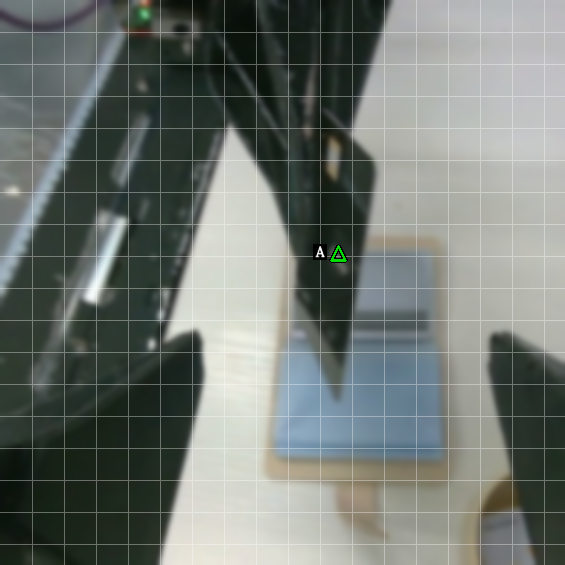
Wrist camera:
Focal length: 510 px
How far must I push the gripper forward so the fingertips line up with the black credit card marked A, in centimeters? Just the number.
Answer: 2.5
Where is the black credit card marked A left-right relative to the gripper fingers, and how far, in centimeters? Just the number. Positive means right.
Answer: -0.2
